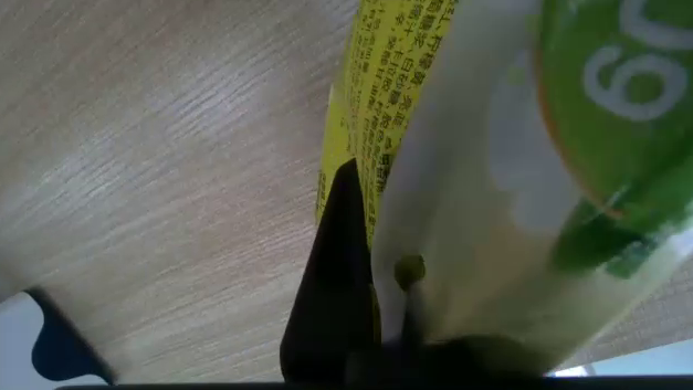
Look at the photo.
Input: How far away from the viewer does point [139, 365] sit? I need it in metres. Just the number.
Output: 0.283
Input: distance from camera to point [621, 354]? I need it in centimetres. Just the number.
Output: 21.0
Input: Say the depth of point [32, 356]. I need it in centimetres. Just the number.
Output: 25.2
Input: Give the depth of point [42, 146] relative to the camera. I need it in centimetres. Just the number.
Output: 23.2
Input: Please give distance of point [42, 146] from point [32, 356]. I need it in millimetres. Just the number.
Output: 147
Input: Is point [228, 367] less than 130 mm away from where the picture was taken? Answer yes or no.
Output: no
